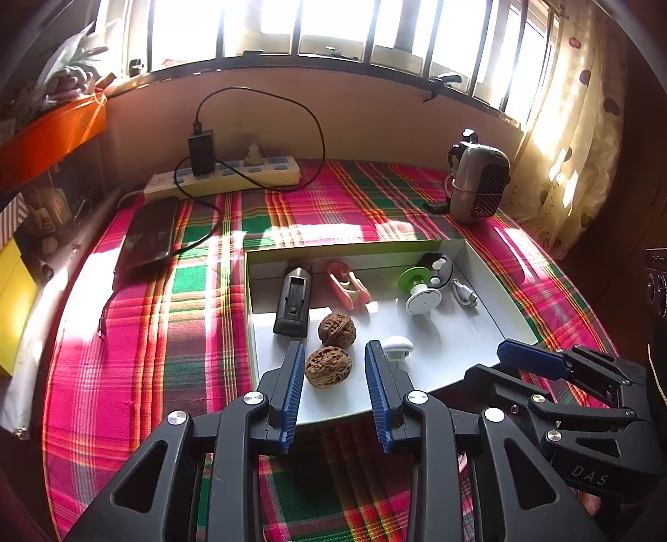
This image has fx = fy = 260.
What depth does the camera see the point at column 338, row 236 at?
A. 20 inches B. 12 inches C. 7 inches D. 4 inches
B
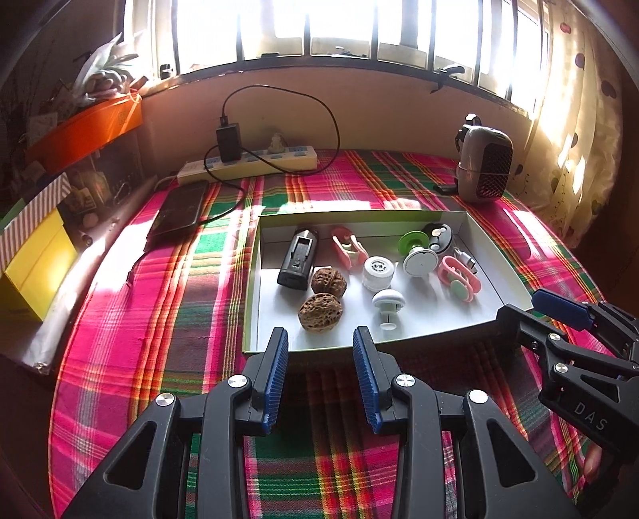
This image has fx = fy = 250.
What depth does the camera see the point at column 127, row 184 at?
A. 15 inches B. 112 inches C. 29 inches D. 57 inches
A
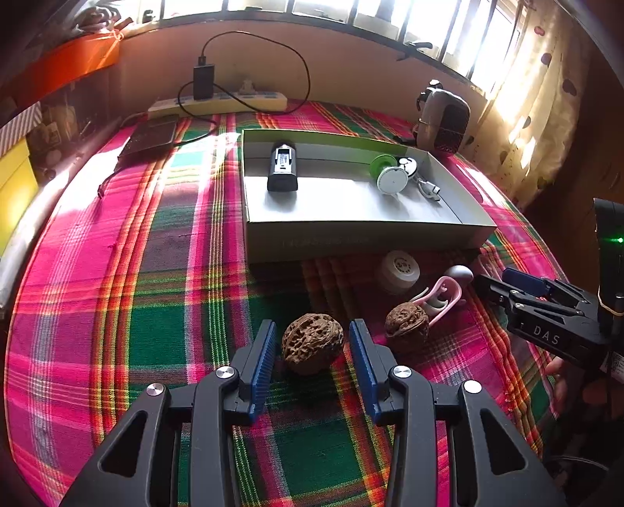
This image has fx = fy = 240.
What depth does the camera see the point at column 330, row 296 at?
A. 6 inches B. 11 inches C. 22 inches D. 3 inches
A
